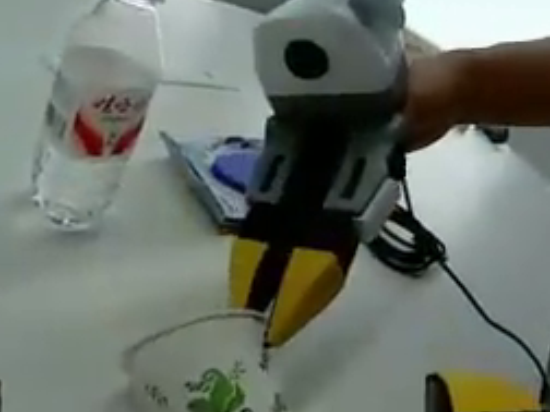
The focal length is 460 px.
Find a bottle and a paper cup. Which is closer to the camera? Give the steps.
Bottle: pixel (110, 64), depth ≈ 23.7 cm
Paper cup: pixel (208, 402), depth ≈ 16.7 cm
Compare the depths: 16.7 < 23.7
Closer to the camera: paper cup
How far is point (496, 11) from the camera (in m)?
2.081
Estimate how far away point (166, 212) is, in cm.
35.6
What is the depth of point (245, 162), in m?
0.457
